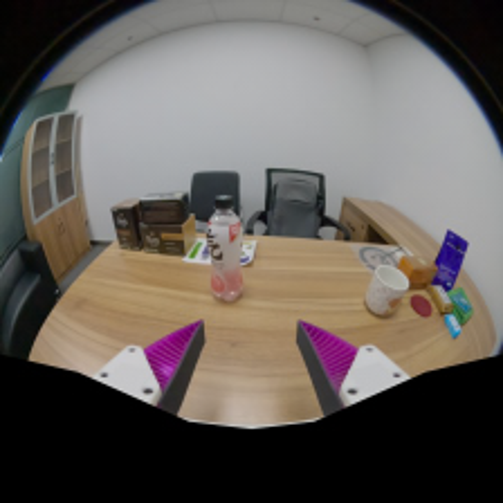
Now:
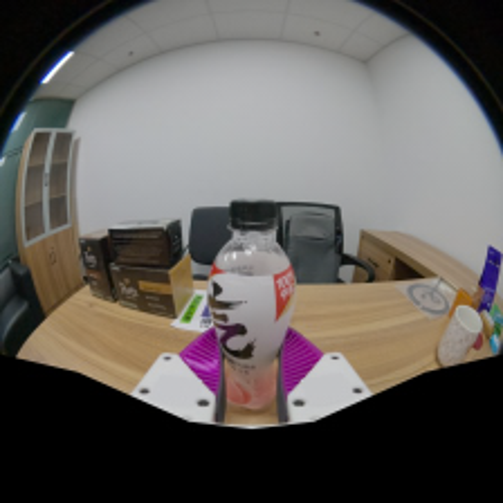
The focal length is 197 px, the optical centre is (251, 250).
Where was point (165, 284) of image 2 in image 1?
[179, 233]
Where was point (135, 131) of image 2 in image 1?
[138, 104]
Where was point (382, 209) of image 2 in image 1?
[370, 180]
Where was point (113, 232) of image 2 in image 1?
[142, 202]
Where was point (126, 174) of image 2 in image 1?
[131, 143]
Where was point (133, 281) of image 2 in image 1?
[157, 233]
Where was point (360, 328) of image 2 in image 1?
[305, 268]
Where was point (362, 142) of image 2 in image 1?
[354, 117]
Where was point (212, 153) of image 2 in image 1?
[210, 123]
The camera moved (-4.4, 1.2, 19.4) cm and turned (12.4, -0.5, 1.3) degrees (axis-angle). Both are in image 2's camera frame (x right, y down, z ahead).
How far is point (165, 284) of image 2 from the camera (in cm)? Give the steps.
In image 1: (179, 233)
Lens distortion: too large to triangulate
Estimated depth ≈ 30.3 cm
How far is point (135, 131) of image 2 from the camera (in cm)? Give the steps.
In image 1: (138, 104)
Lens distortion: too large to triangulate
Estimated depth ≈ 128.6 cm
